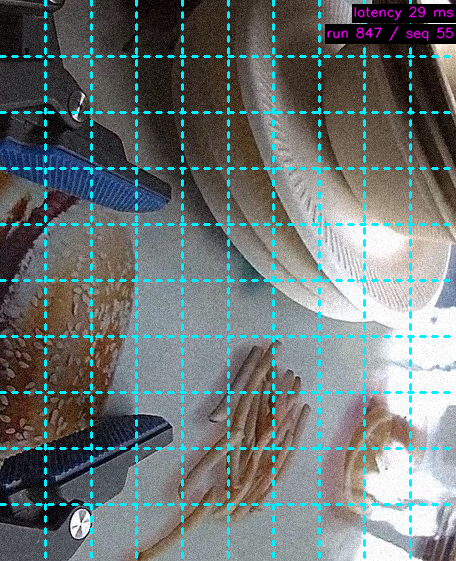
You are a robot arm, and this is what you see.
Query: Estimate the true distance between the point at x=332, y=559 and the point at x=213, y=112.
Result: 189 mm.
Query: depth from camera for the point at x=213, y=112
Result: 127 mm.
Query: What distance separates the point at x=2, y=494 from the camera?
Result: 63 mm.
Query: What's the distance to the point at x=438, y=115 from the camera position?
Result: 107 mm.
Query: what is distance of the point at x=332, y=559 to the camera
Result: 157 mm.
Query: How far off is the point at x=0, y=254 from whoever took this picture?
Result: 107 mm.
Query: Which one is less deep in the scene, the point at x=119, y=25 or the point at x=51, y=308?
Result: The point at x=51, y=308.
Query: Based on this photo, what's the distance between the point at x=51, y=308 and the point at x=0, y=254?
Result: 22 mm.
